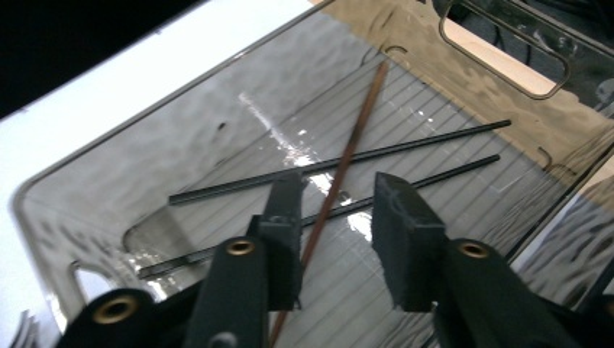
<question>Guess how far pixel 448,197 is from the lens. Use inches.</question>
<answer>7.9 in</answer>
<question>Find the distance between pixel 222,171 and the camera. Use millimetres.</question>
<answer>220 mm</answer>
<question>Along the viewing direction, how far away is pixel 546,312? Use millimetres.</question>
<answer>50 mm</answer>
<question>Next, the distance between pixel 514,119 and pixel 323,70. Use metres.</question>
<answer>0.134 m</answer>
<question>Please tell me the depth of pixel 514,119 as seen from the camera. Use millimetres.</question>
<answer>210 mm</answer>
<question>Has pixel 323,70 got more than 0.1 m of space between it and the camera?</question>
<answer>yes</answer>
